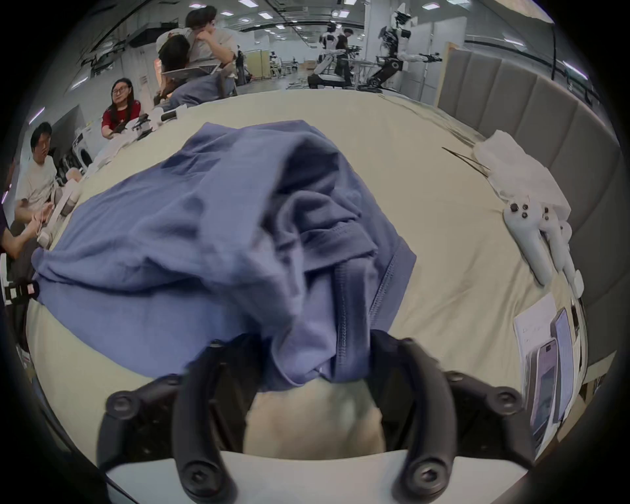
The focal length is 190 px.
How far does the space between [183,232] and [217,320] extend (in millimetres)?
61

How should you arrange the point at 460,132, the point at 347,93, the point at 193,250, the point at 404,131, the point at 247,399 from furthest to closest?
the point at 347,93
the point at 460,132
the point at 404,131
the point at 193,250
the point at 247,399

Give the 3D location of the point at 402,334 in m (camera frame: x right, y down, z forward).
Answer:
(0.056, 0.052, 0.103)

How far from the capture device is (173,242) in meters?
0.101

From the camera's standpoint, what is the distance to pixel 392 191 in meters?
0.179

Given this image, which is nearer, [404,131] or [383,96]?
[404,131]

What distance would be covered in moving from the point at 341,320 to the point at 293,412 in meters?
0.062

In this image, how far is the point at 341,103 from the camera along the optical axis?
0.394 m

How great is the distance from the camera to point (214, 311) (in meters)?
0.109

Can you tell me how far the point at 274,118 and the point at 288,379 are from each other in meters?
0.411

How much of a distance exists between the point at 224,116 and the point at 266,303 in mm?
498

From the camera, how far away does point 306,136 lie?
0.114 metres

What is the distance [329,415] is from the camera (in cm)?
7.8

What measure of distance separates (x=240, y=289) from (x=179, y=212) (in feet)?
0.246

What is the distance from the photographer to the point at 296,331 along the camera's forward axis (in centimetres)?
9.5

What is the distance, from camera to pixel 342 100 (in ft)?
1.386

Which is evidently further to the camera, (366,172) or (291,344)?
(366,172)

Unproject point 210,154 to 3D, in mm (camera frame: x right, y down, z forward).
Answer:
(-127, -120, 183)

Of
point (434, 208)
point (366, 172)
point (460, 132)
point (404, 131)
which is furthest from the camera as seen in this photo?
point (460, 132)

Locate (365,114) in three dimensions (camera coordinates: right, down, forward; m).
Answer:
(0.114, -0.316, 0.340)

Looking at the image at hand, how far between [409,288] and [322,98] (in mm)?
571

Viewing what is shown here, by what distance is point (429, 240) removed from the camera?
145 mm

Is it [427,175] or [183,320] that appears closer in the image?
[183,320]
